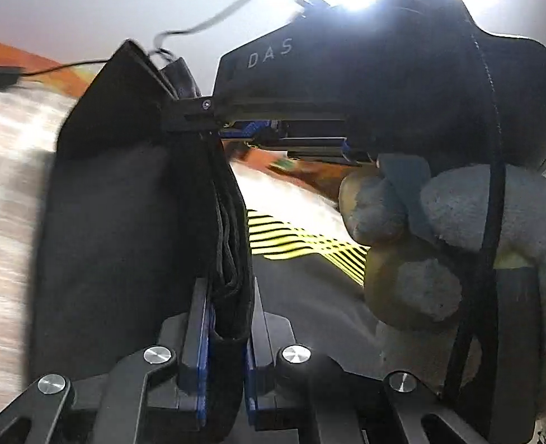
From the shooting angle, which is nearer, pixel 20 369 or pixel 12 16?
pixel 20 369

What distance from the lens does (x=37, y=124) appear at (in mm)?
207

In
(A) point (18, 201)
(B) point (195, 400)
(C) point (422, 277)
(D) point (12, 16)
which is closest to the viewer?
(B) point (195, 400)

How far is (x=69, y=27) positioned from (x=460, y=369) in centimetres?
39.1

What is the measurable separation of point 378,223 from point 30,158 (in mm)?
210

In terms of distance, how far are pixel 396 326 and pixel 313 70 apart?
0.083 metres

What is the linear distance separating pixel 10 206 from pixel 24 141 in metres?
0.063

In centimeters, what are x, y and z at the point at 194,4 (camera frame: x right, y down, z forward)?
(-7.0, -21.1, 28.2)

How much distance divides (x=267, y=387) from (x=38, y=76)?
1.047 ft

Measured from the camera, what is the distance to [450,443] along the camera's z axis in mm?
54

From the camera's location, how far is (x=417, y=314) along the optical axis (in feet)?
0.308

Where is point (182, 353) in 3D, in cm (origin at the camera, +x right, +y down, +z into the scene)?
(-2.2, 3.3, 8.0)

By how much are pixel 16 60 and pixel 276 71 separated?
30.8 cm

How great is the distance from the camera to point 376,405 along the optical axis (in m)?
0.068

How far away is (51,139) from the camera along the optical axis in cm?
20.7

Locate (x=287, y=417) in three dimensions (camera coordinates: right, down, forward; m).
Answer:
(0.005, 0.044, 0.069)

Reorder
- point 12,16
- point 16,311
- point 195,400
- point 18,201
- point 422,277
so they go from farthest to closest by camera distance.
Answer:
1. point 12,16
2. point 18,201
3. point 16,311
4. point 422,277
5. point 195,400

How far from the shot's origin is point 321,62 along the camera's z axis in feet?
0.321

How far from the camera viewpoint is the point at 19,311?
0.407 feet

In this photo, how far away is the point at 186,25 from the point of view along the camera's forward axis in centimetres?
29.6

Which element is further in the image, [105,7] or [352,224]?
[105,7]

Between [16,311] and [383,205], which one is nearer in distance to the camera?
[383,205]

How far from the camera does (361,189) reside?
0.338 feet
